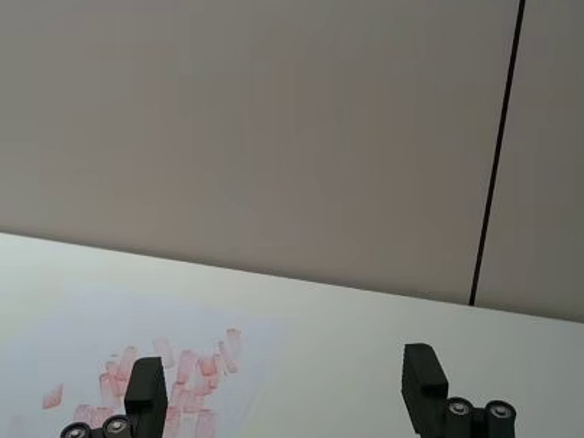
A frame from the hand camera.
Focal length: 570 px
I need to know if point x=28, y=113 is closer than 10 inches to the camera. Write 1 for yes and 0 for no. 0
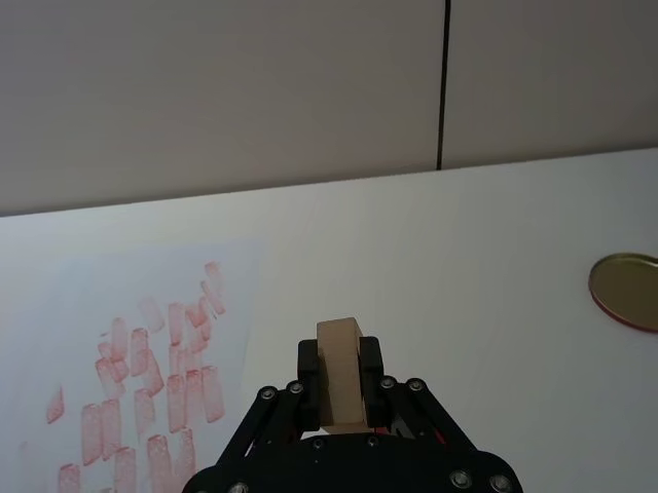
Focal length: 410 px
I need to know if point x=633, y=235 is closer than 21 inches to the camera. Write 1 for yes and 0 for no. 1
